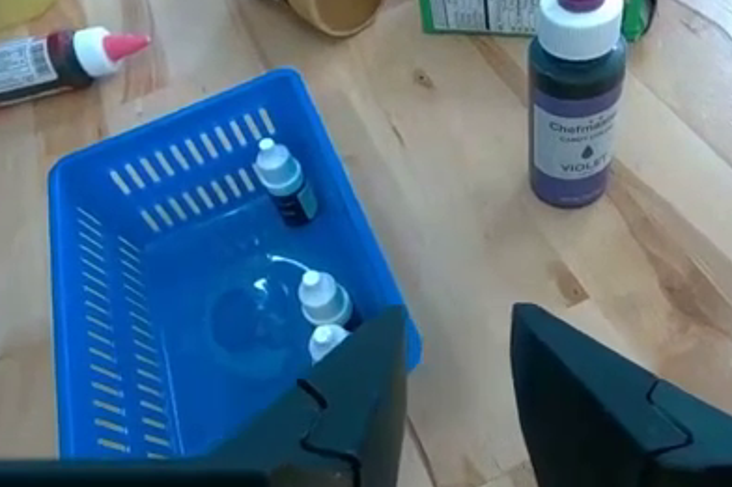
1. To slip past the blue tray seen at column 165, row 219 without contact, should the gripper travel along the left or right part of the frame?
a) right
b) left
a
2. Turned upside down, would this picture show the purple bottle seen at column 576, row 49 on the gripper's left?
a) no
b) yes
b
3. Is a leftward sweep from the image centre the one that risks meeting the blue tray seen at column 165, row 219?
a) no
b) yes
b
